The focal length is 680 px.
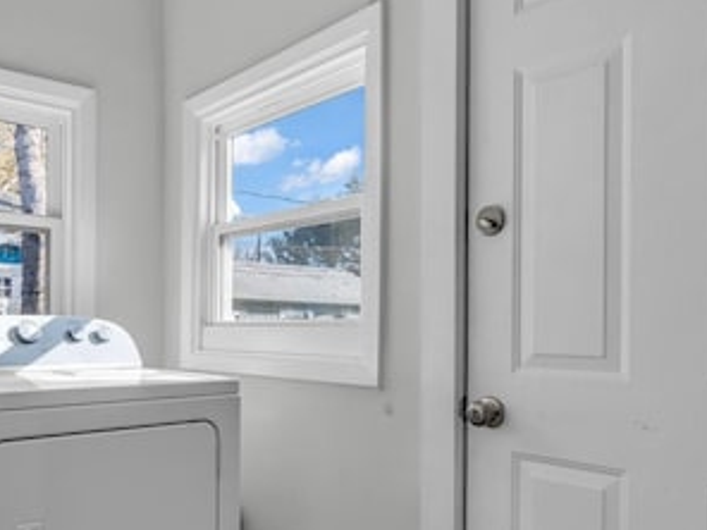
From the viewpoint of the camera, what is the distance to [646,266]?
1.36 meters

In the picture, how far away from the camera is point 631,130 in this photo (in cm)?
140

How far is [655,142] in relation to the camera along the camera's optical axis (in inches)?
53.9

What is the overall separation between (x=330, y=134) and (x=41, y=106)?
1.03m

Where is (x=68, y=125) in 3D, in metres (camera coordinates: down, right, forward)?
(-0.50, -1.02, 2.36)

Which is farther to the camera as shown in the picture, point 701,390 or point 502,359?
point 502,359

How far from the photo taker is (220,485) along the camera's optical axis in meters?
1.68

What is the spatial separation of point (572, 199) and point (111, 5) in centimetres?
183

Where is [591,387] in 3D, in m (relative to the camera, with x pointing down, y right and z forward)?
(0.25, 0.45, 1.41)

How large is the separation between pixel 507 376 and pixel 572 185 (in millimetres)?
414

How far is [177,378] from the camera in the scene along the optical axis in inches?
65.9

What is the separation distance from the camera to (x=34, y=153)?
232cm

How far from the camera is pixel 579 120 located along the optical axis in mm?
1471

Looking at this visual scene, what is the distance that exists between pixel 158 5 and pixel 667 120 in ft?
6.36

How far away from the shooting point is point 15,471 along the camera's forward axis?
1296 millimetres

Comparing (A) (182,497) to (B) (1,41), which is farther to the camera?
(B) (1,41)

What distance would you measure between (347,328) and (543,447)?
67 centimetres

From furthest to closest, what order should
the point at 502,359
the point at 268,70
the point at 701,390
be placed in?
the point at 268,70, the point at 502,359, the point at 701,390

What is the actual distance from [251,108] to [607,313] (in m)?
1.36

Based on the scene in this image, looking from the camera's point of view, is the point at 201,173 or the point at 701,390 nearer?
the point at 701,390

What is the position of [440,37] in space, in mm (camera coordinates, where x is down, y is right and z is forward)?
(-513, 183, 1674)

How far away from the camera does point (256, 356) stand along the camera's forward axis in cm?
214

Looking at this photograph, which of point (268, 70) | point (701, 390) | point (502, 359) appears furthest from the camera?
point (268, 70)
